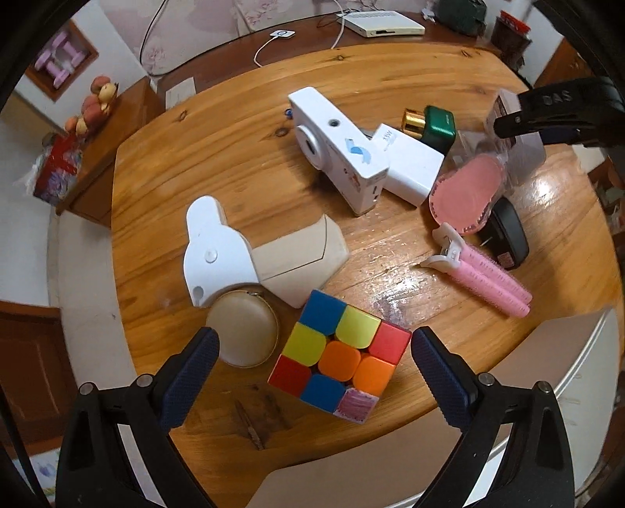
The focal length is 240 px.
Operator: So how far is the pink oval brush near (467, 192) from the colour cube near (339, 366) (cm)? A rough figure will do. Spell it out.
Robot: fourteen centimetres
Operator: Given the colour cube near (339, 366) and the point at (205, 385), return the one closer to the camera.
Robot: the colour cube near (339, 366)
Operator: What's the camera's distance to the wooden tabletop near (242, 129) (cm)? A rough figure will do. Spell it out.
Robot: twenty centimetres
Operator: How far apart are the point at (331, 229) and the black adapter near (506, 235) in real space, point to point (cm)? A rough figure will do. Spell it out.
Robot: fourteen centimetres
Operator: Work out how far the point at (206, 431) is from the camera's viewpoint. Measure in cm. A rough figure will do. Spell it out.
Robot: fifteen centimetres
